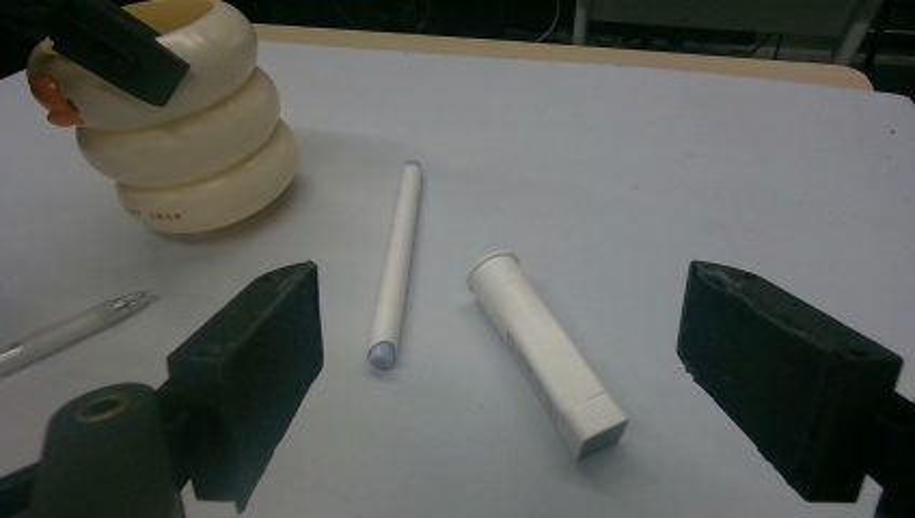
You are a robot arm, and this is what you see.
**Question:** need width of the white tube at (590,417)
In centimeters, please. Use a full sentence.
**Answer:** Side to side, the width of the white tube at (590,417) is about 1.9 centimeters.

**Question:** The length of the white tube at (590,417) is what (centimeters)? Use a full sentence.
**Answer:** Along its longest axis, the white tube at (590,417) measures 8.7 centimeters.

**Question:** Camera-to-white pen at (106,314) range (centimeters)? Use a full sentence.
**Answer:** The distance between the lens and the white pen at (106,314) is 22.8 centimeters.

**Question:** How far does the white plastic marker-like stick at (395,277) sit from the white tube at (590,417) (centimeters)? Use a full sentence.
**Answer:** The white tube at (590,417) and the white plastic marker-like stick at (395,277) are 11.0 centimeters apart.

**Question:** Compute the depth of the white plastic marker-like stick at (395,277) in camera coordinates. In centimeters, please. Use a full sentence.
**Answer:** The depth at the white plastic marker-like stick at (395,277) is 22.3 centimeters.

